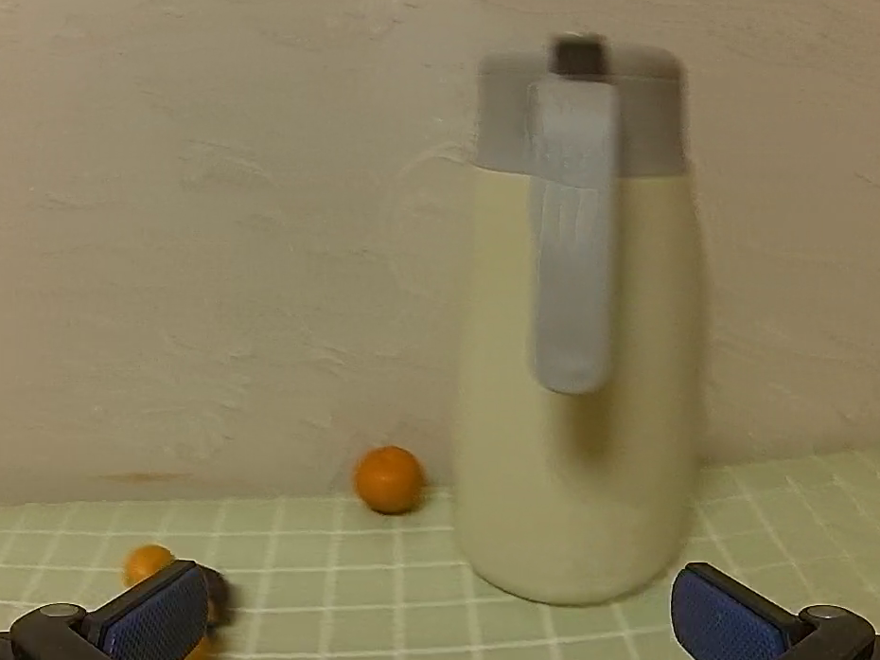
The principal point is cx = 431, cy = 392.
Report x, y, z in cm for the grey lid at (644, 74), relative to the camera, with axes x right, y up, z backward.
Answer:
(8.5, 13.2, -25.9)
